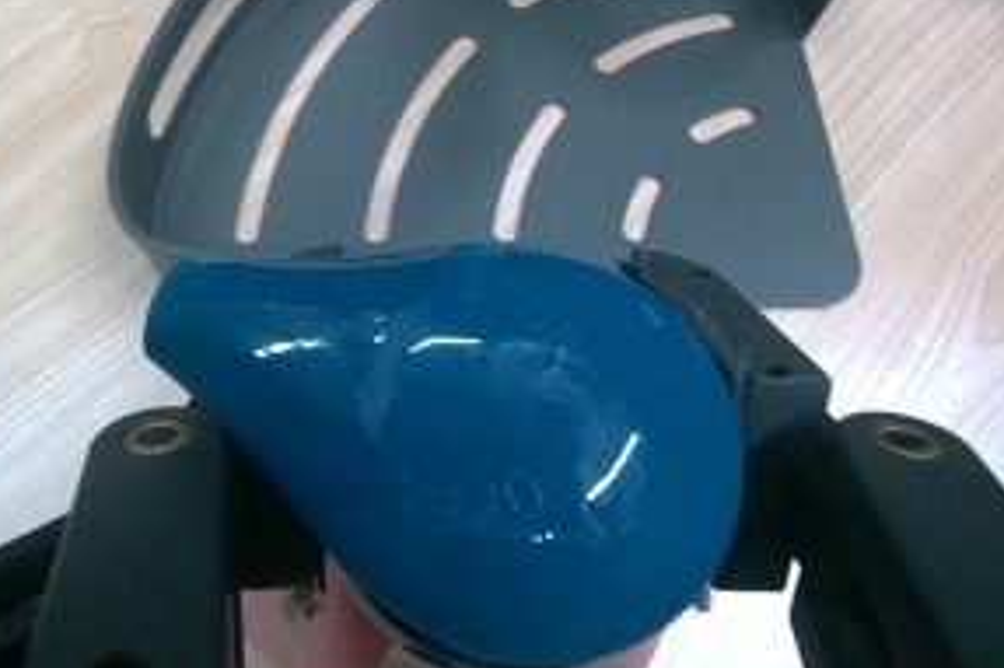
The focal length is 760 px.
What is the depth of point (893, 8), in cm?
27.9
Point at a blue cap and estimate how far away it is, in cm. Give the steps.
Pixel: (488, 445)
Edge pixels: (348, 260), (666, 623)
Span in the image = sqrt((666 - 348)^2 + (623 - 260)^2) = 483 px
Real span: about 4.8 cm
Depth = focal length * real span / span in the image = 760 * 4.8 / 483 = 7.6 cm
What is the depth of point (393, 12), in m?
0.271
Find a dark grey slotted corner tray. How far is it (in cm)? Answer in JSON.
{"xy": [757, 218], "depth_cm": 24.3}
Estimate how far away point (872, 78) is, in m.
0.267
